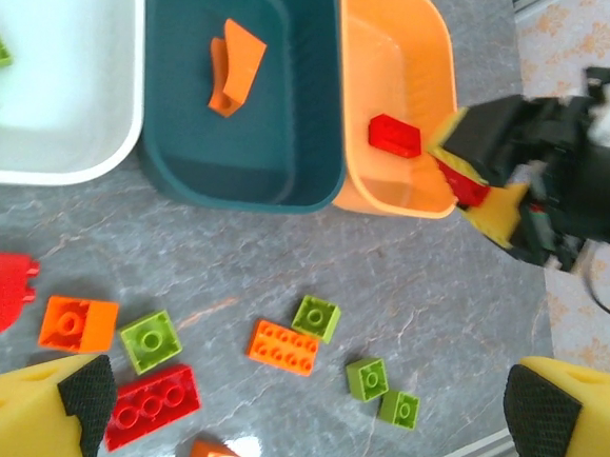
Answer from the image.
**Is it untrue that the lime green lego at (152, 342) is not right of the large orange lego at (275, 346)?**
no

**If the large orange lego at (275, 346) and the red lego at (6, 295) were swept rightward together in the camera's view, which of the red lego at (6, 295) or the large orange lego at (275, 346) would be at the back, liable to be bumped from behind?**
the red lego

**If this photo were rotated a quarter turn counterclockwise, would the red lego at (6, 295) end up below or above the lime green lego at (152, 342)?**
below

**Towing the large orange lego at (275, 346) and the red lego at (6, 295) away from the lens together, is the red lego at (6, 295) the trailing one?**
yes

